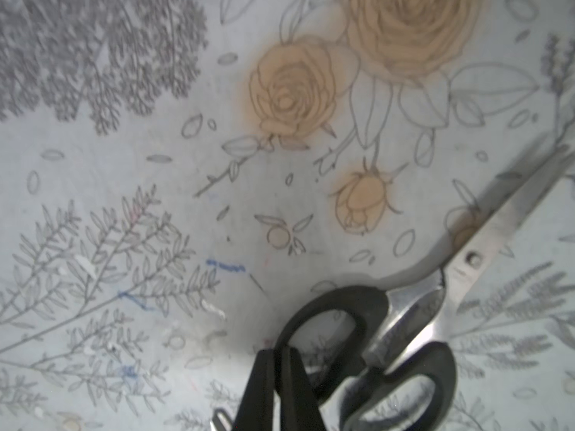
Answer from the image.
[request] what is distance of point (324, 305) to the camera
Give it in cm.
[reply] Point (324, 305) sits about 9.3 centimetres away.
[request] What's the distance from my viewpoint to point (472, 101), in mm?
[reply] Looks like 81 millimetres.
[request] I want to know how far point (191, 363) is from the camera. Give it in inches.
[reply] 3.9 inches, roughly.
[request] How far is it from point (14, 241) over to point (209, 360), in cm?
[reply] Roughly 8.2 centimetres.
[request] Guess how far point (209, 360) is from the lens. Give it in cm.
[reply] It's 9.8 centimetres away.
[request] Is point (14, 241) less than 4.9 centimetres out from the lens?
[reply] no
